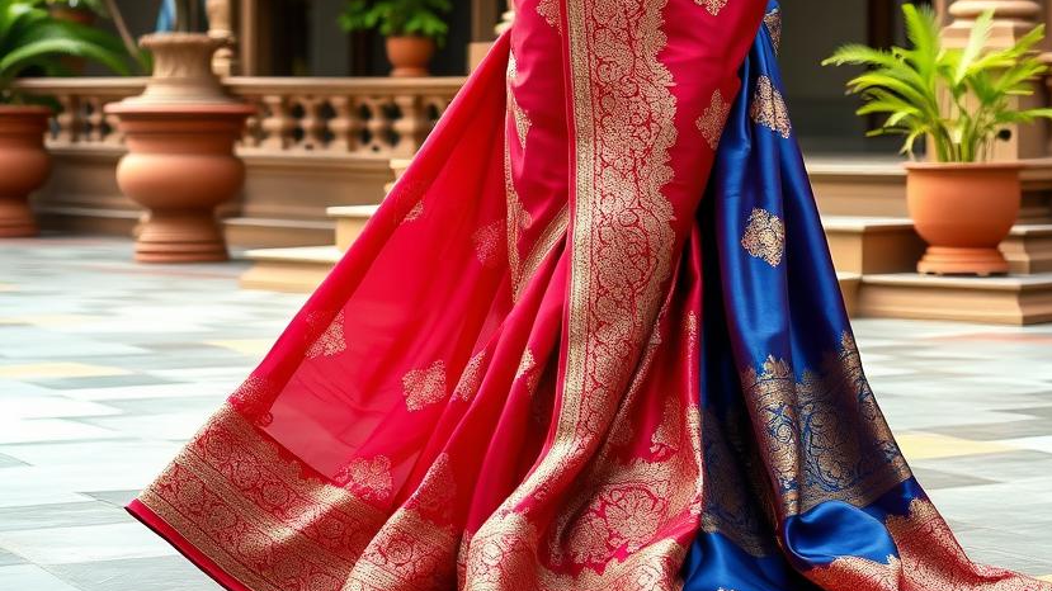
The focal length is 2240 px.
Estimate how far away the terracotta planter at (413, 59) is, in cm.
1360.9
